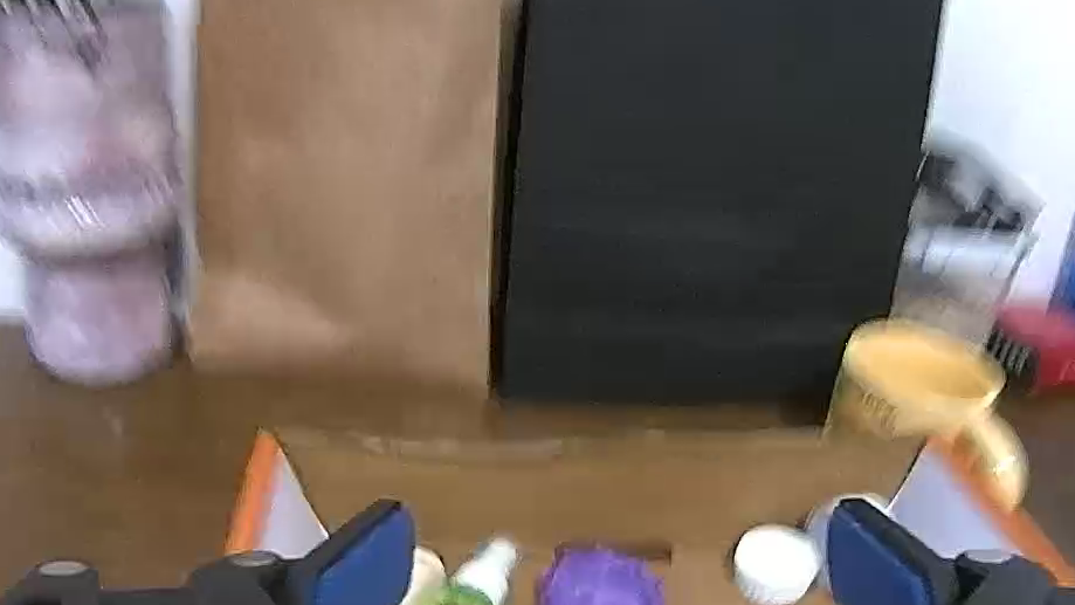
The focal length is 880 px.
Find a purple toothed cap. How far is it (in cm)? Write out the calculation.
Position in the image: (598, 599)
Edges: (536, 602), (662, 602)
Apparent size = 662 - 536 = 126 px
Physical size ≈ 5.6 cm
Depth = focal length * physical size / apparent size = 880 * 5.6 / 126 = 39.1 cm
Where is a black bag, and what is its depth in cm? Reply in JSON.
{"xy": [721, 91], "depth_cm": 50.1}
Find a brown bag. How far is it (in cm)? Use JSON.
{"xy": [344, 87], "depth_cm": 51.0}
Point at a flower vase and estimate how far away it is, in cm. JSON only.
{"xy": [77, 102], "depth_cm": 42.3}
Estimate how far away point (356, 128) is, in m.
0.516
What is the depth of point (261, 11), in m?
0.496
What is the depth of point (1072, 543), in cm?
46.7
